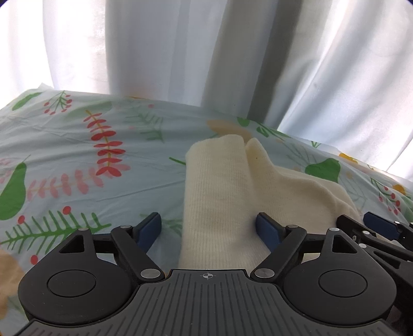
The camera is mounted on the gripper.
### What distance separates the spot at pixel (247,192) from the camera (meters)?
Looks like 0.153 meters.

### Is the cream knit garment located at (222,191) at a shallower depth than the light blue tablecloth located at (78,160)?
Yes.

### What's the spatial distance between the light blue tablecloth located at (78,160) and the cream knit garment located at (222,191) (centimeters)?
roughly 17.4 centimeters

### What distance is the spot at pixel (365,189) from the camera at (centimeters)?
It's roughly 23.7 centimeters from the lens.

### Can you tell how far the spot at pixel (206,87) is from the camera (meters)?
I'd say 0.295 meters.

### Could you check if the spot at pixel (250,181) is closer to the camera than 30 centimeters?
Yes.

